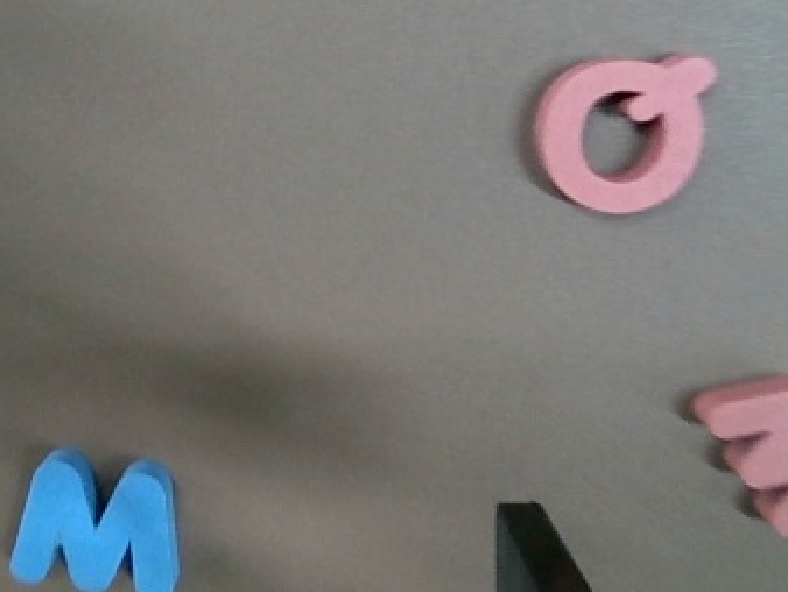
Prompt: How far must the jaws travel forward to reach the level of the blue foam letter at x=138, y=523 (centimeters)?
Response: Roughly 4.1 centimeters.

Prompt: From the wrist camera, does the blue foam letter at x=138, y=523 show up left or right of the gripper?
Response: Left.

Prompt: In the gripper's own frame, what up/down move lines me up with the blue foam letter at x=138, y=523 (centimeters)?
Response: Down by 2.2 centimeters.

